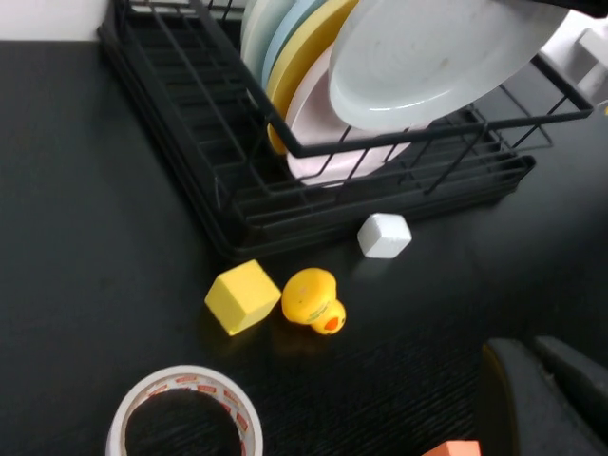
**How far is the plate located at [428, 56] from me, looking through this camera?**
45.9 centimeters

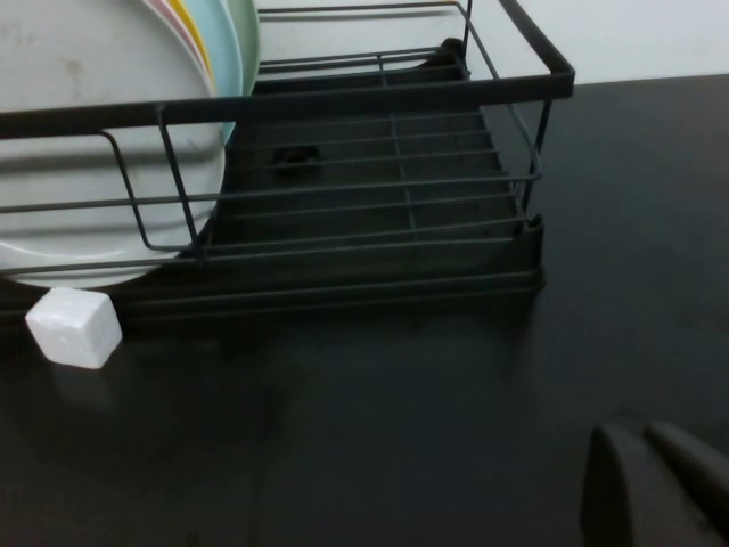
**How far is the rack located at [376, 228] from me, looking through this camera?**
45.8 centimeters

